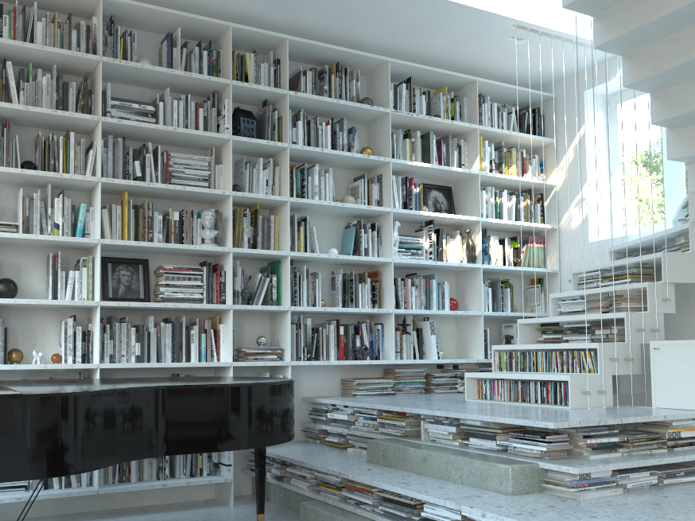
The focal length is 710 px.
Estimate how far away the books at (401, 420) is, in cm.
417.8
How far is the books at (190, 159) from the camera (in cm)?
465.5
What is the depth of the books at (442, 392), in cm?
550.4
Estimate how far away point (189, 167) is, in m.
4.642
